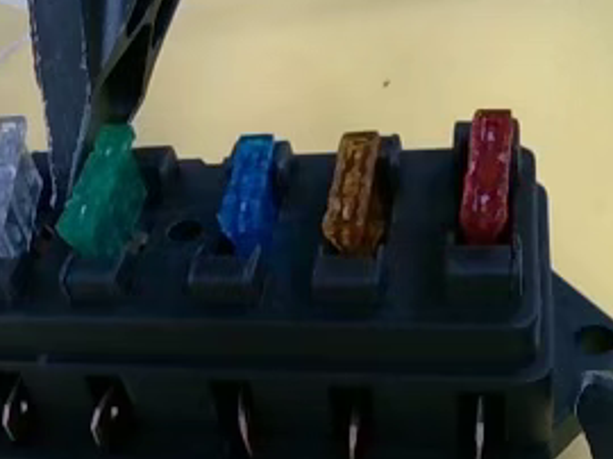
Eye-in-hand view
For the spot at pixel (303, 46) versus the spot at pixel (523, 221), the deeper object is the spot at pixel (303, 46).
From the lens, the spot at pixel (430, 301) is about 10.8 cm away.
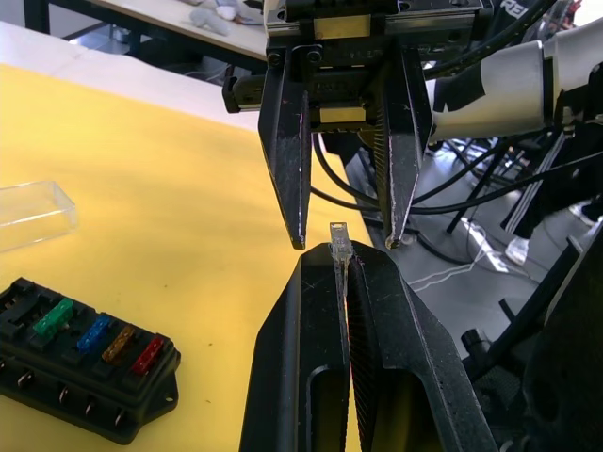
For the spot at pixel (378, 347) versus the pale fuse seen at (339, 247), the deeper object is the pale fuse seen at (339, 247).
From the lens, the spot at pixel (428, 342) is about 6.3 cm away.
